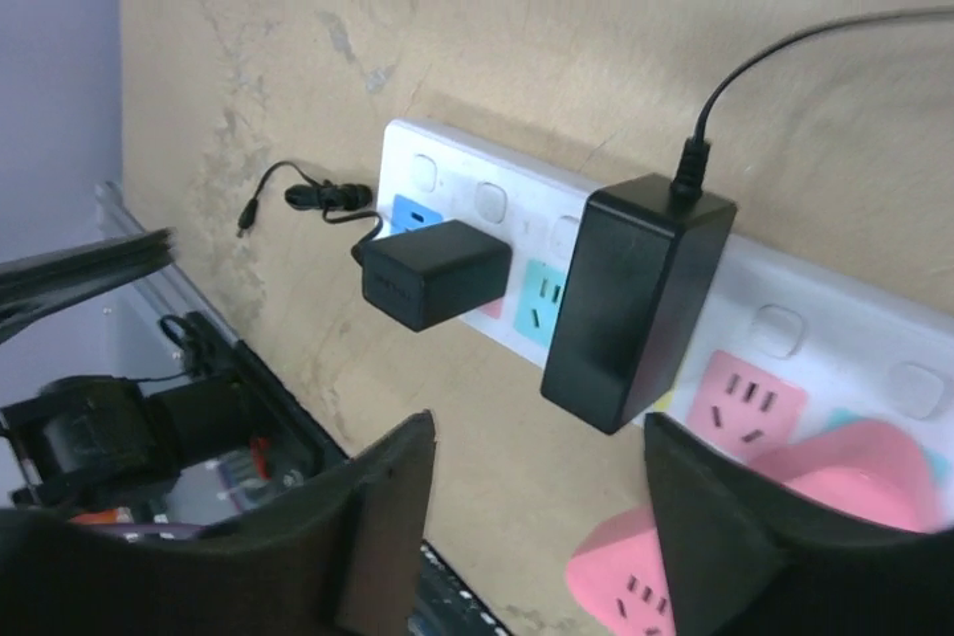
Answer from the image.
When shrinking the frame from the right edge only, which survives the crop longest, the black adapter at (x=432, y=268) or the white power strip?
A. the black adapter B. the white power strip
A
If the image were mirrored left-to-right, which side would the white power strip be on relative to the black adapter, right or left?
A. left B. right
A
